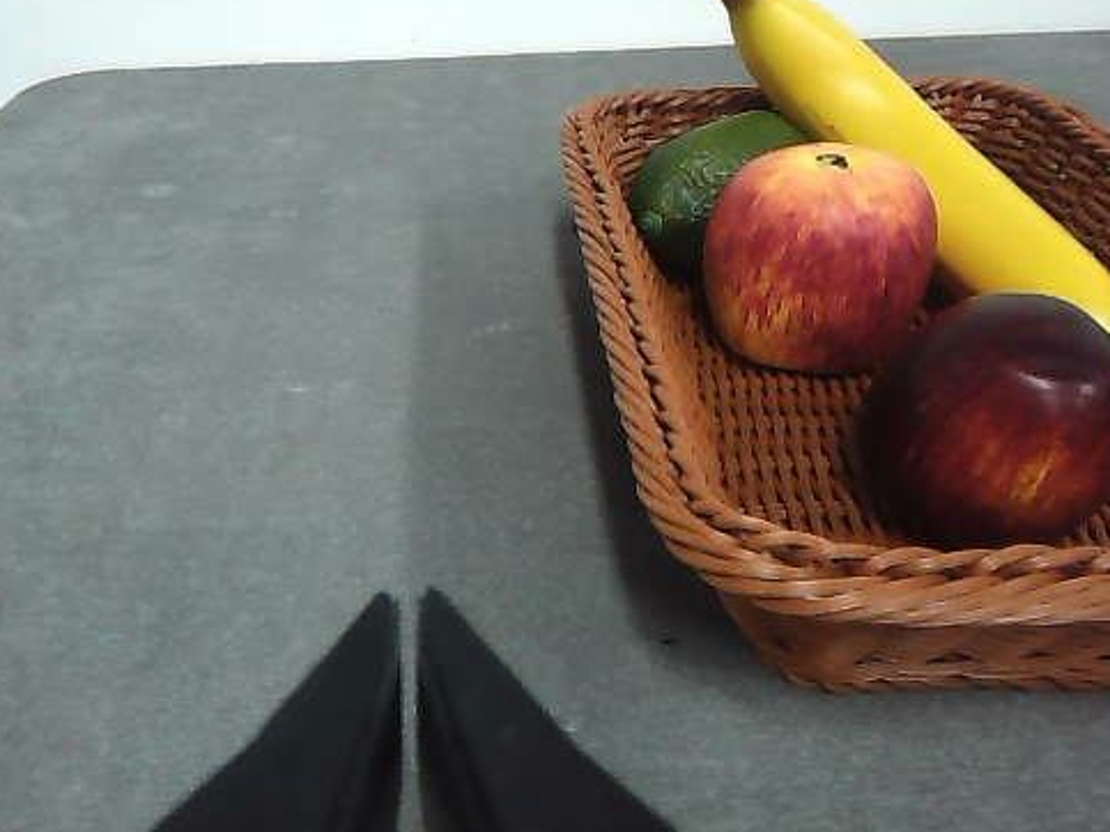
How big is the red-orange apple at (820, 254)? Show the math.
Actual span ≈ 7.2 cm
Edge pixels: (820, 143), (820, 371)
Apparent span = 371 - 143 = 228 px
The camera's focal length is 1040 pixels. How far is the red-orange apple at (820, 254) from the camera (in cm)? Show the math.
Distance = focal length * actual span / apparent span = 1040 * 7.2 / 228 = 32.8 cm
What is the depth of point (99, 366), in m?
0.390
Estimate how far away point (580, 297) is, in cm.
41.9
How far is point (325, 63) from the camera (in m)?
0.712
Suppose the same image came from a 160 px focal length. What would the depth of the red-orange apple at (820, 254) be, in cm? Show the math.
Distance = focal length * actual span / apparent span = 160 * 7.2 / 228 = 5.1 cm
